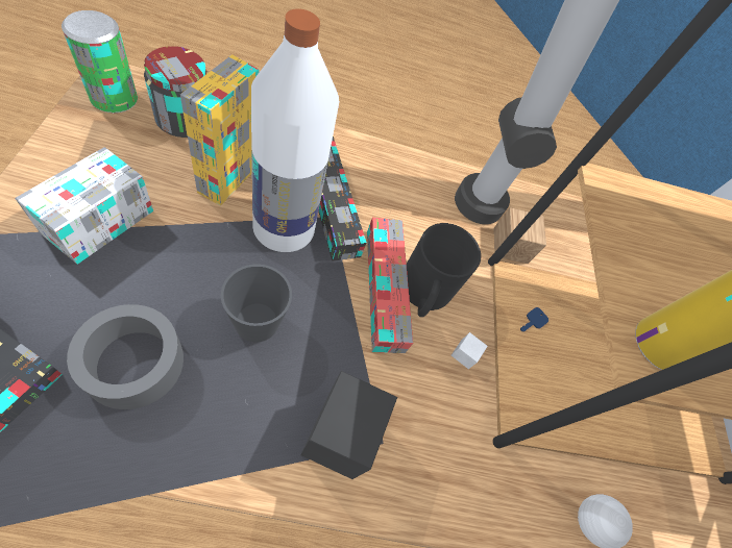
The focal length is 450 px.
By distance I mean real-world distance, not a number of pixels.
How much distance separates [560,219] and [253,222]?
1.708ft

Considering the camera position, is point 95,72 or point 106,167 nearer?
point 106,167

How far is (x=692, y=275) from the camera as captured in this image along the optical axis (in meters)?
0.46

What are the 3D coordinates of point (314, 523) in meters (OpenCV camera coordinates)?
(-0.054, 0.267, 0.483)

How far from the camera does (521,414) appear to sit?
583mm

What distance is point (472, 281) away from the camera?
681 millimetres

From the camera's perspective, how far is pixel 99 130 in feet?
2.21

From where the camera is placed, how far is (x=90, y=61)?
24.28 inches

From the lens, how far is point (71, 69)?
6.350 ft

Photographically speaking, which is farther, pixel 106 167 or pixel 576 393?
pixel 576 393

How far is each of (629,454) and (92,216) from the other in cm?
73.6

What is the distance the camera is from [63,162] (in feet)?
2.09

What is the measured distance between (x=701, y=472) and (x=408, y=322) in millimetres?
446

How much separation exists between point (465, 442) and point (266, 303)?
306 millimetres

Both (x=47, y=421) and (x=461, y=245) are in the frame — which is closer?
(x=47, y=421)

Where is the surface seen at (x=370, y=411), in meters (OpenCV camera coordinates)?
(0.005, 0.138, 0.453)

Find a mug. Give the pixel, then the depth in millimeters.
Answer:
[447, 257], 653 millimeters

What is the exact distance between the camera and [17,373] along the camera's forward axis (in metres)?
0.47

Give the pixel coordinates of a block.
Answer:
(527, 242)

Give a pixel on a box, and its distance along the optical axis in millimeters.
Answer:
[220,128], 546 millimeters
